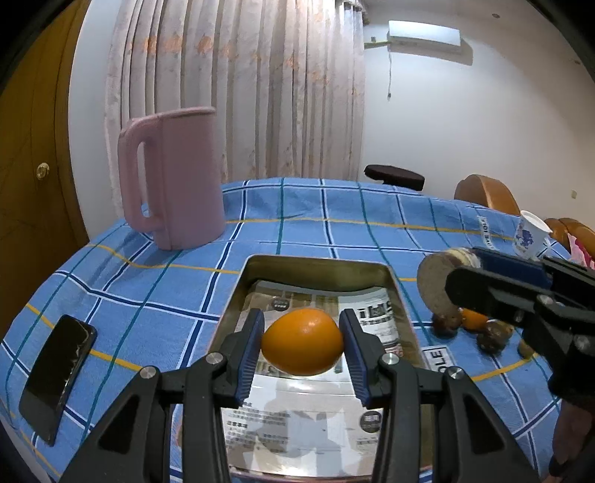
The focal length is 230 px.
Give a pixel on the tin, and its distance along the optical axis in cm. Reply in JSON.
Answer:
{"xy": [395, 294], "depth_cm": 19.8}

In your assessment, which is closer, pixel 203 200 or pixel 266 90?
pixel 203 200

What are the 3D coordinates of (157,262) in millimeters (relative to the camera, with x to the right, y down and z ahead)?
(-207, 9, 289)

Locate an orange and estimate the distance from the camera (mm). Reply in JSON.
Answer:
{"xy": [302, 346], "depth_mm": 95}

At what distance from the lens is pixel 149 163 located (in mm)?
254

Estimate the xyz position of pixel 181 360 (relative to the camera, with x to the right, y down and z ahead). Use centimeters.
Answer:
(-10.3, 9.1, 16.6)

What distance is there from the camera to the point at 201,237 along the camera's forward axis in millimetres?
336

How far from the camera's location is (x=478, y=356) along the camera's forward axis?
0.167 meters

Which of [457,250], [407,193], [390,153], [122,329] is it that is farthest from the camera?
[390,153]

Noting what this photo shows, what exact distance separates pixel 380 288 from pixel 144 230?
0.315 m

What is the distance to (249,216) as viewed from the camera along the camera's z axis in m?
0.421

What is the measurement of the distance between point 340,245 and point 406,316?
196 mm

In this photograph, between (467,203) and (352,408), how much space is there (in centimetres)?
52.6

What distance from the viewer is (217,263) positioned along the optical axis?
295 millimetres

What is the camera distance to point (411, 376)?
6.5 cm

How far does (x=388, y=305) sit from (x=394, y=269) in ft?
0.330

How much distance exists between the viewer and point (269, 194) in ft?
1.413

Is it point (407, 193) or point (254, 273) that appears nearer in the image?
point (254, 273)

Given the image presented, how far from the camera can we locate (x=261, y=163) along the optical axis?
1.280 metres
